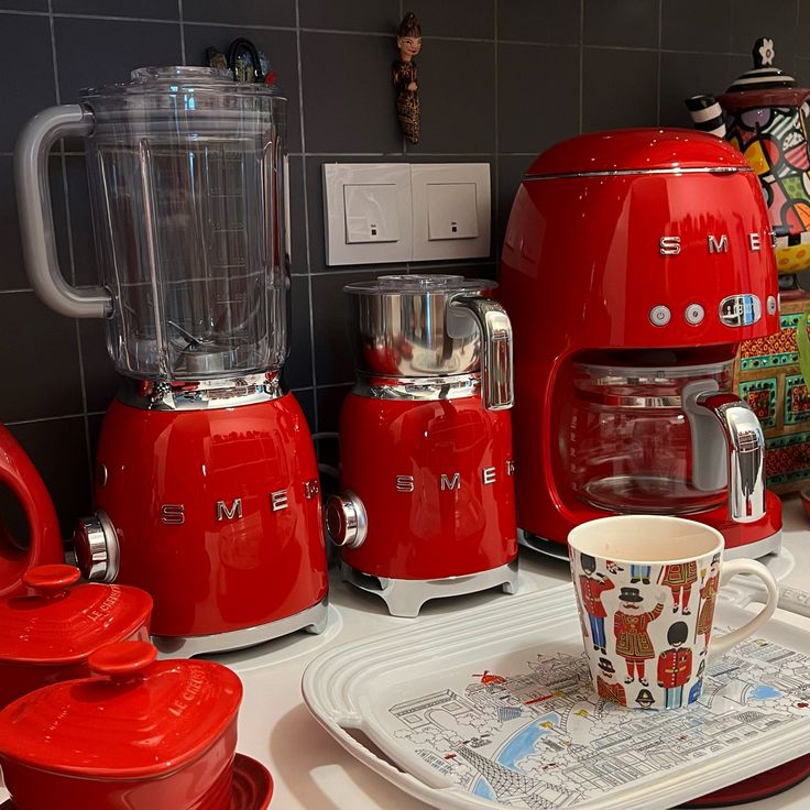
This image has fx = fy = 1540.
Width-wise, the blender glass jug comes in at 190 mm.
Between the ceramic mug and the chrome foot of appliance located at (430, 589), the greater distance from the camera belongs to the chrome foot of appliance.
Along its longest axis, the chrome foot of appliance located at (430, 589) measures 127 mm.
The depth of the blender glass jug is 1119 mm.
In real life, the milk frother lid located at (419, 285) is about 115 mm long.
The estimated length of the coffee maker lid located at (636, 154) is 157 mm.
